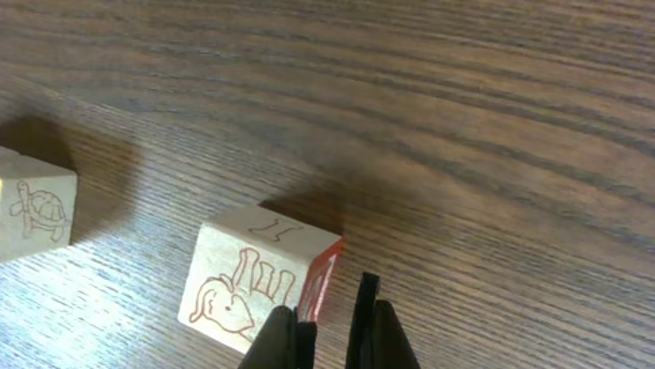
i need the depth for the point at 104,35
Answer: 5.9 inches.
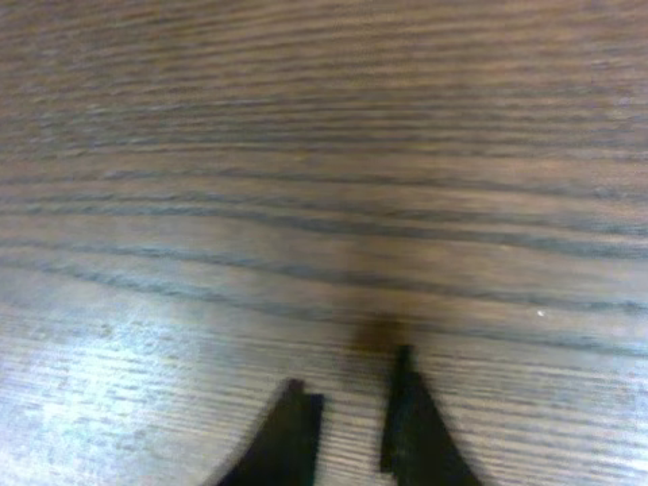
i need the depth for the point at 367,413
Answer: 4.1 inches.
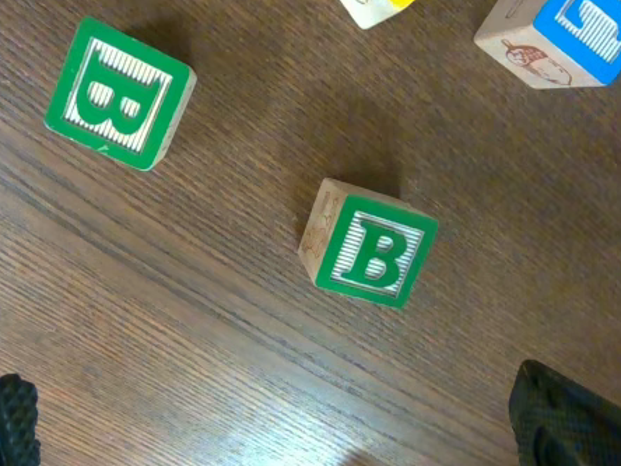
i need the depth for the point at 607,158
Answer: 7.0 inches.
